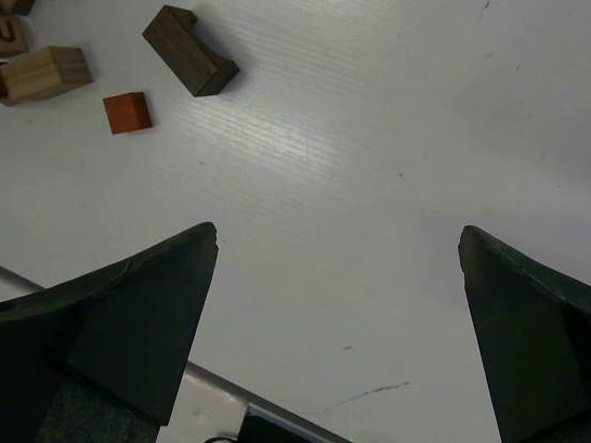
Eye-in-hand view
* **the cube span across:** 3 cm
* **depth reading for the cube:** 34 cm
* **the notched block distance to camera:** 30 cm
